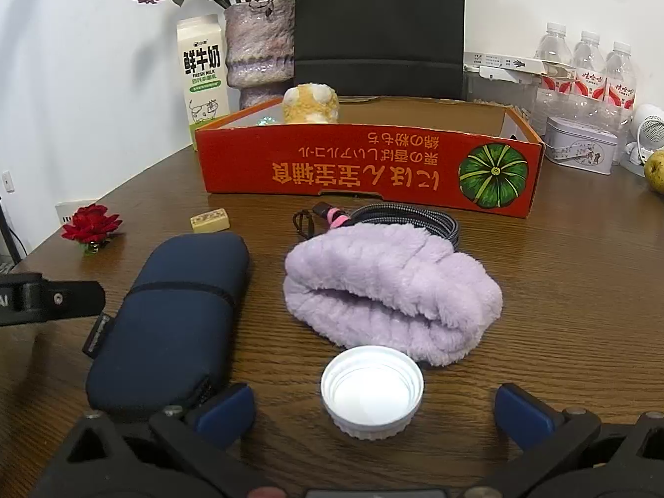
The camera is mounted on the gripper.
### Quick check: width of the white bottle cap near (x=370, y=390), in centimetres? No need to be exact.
Something like 4cm.

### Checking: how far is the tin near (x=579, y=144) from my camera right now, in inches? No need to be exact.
I'd say 17in.

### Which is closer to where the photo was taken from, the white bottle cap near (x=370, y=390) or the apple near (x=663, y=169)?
The white bottle cap is in front.

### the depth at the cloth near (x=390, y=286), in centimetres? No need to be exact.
I'd say 15cm.

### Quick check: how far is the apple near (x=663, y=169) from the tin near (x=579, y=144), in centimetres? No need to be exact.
About 14cm, straight-line.

